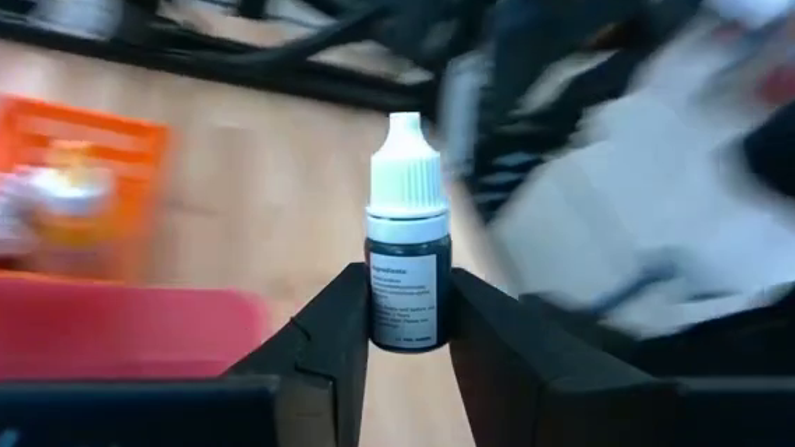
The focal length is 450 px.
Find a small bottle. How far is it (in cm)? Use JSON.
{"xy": [410, 242], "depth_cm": 8.8}
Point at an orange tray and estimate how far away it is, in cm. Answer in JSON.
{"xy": [18, 125], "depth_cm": 32.3}
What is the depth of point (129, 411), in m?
0.04
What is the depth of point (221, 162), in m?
0.43
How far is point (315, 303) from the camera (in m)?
0.08
